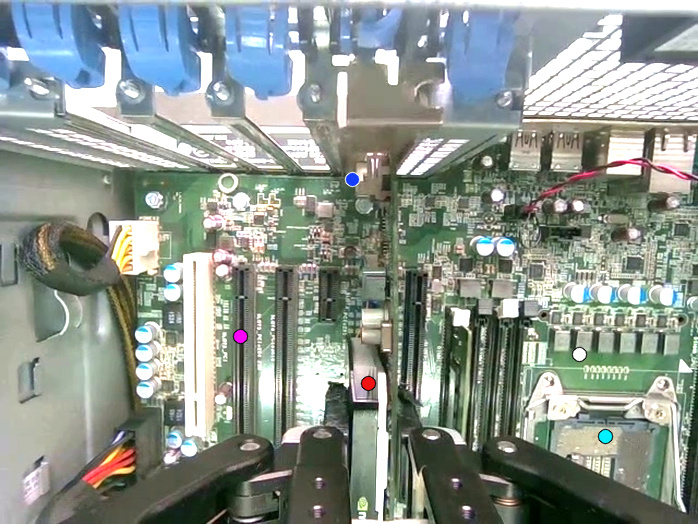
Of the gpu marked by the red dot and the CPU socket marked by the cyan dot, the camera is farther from the CPU socket.
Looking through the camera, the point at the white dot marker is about 20.8 cm away.
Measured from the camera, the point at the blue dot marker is 20.3 cm away.
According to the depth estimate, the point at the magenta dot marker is 21.1 cm from the camera.
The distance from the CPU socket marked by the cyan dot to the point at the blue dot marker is 17.7 cm.
